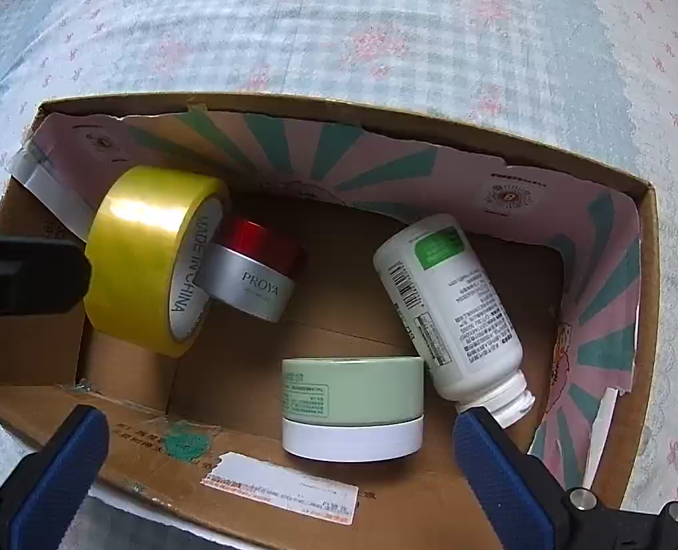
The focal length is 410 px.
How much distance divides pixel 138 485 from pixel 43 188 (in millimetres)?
171

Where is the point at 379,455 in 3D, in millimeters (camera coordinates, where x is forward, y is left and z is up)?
(159, -18, -75)

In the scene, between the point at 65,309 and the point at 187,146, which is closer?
the point at 65,309

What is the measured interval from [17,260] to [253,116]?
119 millimetres

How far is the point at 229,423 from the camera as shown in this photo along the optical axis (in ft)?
0.733

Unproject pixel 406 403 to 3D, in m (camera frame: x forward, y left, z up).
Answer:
(0.165, -0.029, -0.054)

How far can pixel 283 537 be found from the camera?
0.126 m

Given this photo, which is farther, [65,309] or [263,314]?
[263,314]

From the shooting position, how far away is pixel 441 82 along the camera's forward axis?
25.2 centimetres

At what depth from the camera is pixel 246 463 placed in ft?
0.572

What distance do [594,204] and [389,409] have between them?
0.129 meters

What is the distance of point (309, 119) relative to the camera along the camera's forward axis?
160 millimetres

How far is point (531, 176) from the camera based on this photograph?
154mm

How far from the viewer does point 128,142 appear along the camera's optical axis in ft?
0.649

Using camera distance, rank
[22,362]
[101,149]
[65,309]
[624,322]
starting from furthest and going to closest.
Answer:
1. [101,149]
2. [22,362]
3. [624,322]
4. [65,309]

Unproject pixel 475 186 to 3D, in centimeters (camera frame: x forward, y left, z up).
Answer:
(17.1, -6.0, 3.9)

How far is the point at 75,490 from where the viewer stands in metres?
0.076

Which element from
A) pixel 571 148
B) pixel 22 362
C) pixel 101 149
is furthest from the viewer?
pixel 571 148

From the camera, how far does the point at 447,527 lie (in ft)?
0.481

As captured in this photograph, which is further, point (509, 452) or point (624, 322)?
point (624, 322)

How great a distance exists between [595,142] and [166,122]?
267 mm

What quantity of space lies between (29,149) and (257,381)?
0.190 meters

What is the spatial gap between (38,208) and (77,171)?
0.036 meters
